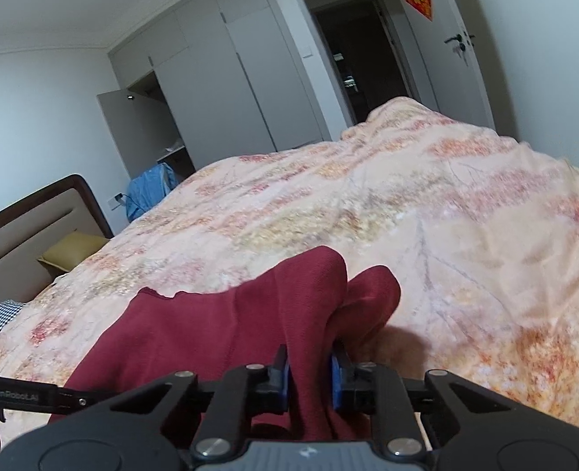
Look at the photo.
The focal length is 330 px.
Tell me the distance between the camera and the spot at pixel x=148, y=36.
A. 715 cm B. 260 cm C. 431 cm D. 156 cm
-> B
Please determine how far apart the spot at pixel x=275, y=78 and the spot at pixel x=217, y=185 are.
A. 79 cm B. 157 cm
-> B
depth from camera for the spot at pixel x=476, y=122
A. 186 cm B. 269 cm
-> A
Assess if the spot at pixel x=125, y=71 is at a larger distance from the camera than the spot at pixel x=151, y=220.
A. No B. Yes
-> B
